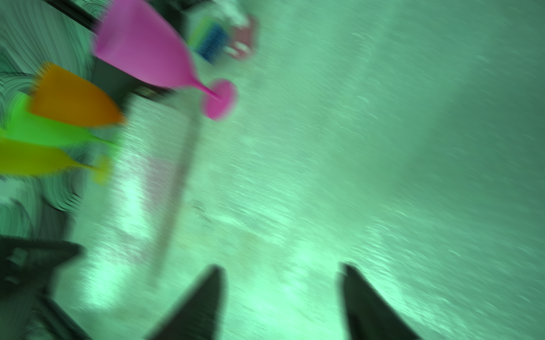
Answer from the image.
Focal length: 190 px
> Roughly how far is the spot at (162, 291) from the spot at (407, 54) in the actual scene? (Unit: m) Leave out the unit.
0.475
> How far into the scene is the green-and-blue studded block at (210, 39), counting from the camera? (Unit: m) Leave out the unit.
0.367
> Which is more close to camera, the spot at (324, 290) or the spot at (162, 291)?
spot at (324, 290)
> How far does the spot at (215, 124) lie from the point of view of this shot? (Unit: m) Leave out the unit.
0.342
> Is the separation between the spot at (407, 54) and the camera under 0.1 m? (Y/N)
N
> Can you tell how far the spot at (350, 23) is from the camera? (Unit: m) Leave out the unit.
0.265
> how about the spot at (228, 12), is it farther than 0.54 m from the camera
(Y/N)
N
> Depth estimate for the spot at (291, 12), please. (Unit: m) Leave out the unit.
0.318
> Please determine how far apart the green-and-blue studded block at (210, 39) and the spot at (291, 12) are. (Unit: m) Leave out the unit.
0.159
